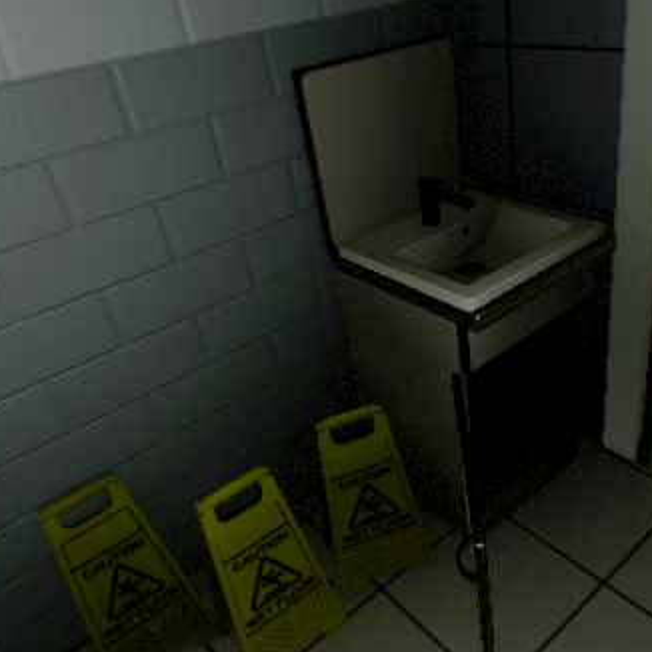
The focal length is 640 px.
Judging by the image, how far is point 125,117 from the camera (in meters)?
1.62

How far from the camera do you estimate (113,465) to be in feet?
6.23

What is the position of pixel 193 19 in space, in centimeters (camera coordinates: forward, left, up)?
(162, 31, 74)

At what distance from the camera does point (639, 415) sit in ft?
7.09

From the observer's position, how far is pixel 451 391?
1.82 meters

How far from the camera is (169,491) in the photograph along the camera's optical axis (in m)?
2.03

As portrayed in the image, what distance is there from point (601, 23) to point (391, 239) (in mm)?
859

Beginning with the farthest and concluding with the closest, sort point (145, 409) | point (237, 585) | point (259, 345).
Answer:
point (259, 345), point (145, 409), point (237, 585)

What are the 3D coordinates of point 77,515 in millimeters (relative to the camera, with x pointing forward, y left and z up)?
(1890, 669, -525)

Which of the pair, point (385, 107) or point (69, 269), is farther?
point (385, 107)

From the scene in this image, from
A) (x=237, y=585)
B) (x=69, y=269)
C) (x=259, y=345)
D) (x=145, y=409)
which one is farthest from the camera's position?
(x=259, y=345)

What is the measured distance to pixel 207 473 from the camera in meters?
2.09

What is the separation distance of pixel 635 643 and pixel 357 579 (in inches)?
33.6

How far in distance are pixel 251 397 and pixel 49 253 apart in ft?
2.42

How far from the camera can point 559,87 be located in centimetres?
192

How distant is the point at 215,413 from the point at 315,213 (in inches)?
27.0

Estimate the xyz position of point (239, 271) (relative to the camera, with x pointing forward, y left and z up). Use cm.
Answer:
(192, 24, 16)

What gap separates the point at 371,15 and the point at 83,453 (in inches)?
58.0

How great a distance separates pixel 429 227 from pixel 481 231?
189mm

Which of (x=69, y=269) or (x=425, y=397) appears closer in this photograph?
(x=69, y=269)

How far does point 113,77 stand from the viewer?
1.57 metres

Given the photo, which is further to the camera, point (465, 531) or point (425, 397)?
point (465, 531)

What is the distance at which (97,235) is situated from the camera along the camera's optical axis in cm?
167
